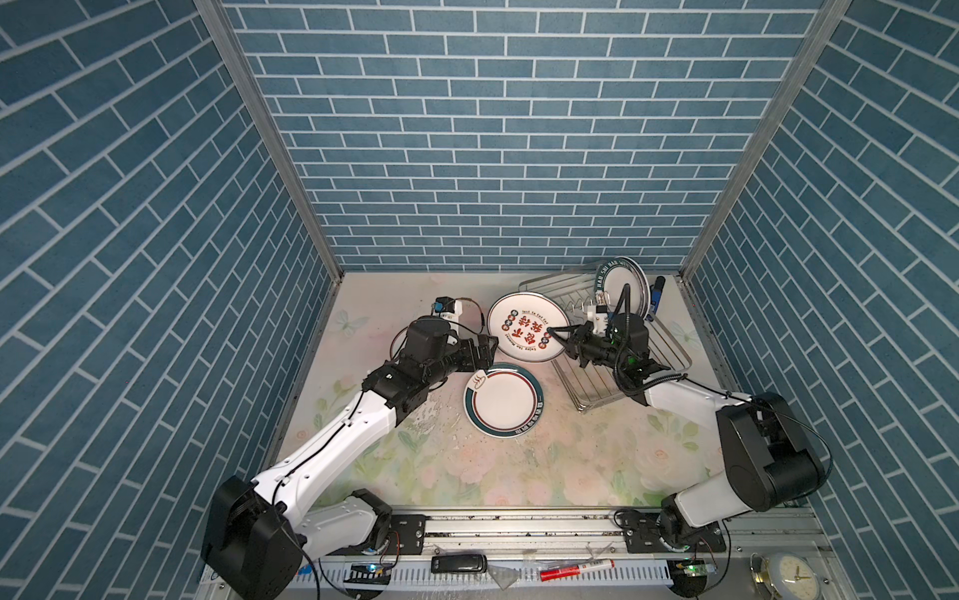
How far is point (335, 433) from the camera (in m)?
0.480
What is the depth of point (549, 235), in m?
1.148
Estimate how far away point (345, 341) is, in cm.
107.4
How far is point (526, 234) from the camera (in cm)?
115.5
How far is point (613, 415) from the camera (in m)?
0.921
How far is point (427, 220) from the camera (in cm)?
111.1
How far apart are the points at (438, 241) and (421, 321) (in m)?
0.616
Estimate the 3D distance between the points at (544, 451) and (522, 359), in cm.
24.4
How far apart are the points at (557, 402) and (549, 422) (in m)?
0.057
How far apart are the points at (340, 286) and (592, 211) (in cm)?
83.7
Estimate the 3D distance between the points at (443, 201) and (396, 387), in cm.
65.9
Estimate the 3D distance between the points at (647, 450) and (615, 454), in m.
0.077
